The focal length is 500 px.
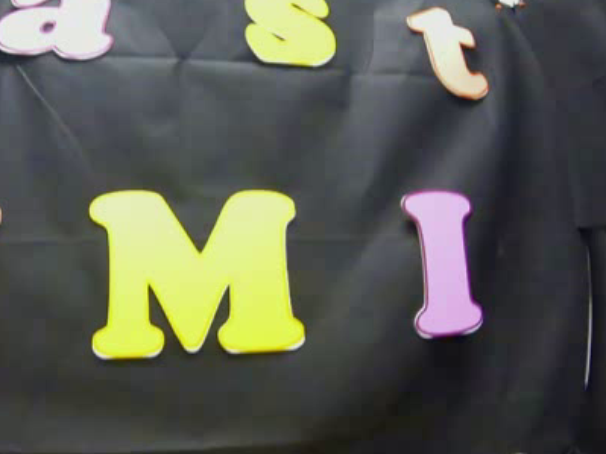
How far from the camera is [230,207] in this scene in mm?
758

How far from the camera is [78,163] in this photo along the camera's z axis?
70.3 centimetres

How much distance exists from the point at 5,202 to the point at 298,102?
1.781 feet

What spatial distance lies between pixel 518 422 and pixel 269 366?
54.5 cm

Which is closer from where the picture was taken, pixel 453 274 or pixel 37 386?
pixel 37 386

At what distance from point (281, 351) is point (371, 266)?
0.220 metres

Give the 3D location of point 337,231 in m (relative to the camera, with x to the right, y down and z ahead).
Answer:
(0.059, 0.007, 0.819)

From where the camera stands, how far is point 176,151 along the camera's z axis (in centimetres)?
76.9

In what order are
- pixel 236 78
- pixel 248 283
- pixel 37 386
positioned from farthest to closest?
pixel 236 78, pixel 248 283, pixel 37 386

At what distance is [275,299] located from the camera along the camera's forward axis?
0.739 metres

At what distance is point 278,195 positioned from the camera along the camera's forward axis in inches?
31.38

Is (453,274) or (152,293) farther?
(453,274)

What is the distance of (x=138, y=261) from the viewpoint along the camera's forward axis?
2.244 feet

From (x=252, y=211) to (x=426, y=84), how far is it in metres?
0.507

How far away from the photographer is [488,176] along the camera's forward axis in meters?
0.923

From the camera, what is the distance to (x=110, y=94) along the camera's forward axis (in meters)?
0.749

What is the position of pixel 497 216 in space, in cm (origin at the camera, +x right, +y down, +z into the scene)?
(39.4, -4.0, 92.4)

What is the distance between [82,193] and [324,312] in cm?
43.3

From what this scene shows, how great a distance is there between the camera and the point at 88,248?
0.668m

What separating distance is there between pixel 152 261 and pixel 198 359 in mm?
178

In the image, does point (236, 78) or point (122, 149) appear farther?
point (236, 78)

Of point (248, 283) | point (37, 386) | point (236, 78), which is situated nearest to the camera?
point (37, 386)

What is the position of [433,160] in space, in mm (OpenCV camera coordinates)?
(261, -153, 927)
